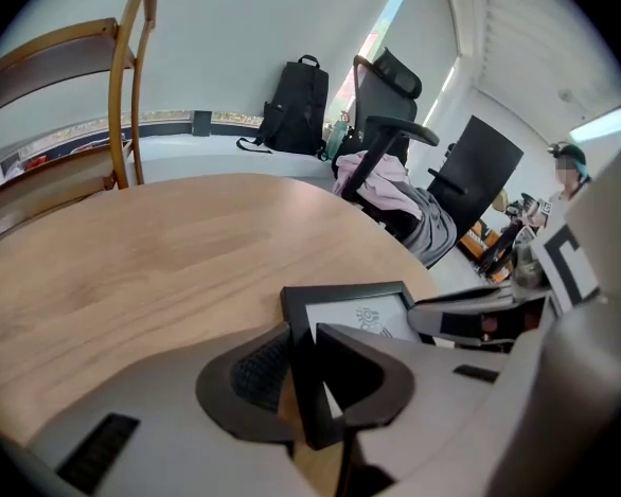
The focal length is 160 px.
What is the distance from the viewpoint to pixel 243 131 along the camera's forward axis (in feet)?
2.27

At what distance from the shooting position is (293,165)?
0.72 metres

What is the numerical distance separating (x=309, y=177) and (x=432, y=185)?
735mm

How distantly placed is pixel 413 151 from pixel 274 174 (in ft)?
8.25

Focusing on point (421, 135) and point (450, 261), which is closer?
point (421, 135)

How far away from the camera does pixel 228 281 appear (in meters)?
0.12

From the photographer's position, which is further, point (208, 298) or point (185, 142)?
point (185, 142)

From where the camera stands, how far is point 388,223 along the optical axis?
0.50 metres

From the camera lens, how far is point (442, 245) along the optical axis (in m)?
0.55

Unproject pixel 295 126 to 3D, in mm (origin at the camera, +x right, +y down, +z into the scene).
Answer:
(-69, -591, 660)

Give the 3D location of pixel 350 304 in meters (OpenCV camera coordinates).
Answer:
(0.033, 0.047, 0.129)

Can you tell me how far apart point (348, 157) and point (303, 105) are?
1.213 ft

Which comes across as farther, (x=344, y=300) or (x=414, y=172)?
(x=414, y=172)

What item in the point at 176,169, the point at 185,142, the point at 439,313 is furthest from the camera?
the point at 185,142

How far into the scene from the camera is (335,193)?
1.989 feet

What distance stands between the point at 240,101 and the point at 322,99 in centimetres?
42.3

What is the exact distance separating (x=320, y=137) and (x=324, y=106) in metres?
0.17

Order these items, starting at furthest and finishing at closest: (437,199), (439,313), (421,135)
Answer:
(437,199) → (421,135) → (439,313)

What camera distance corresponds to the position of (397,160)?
663mm

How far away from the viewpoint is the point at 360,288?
0.14 meters

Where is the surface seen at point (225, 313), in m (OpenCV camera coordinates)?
(-0.064, 0.049, 0.107)

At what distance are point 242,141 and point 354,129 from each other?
0.50 m

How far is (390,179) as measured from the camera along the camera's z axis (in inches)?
23.33
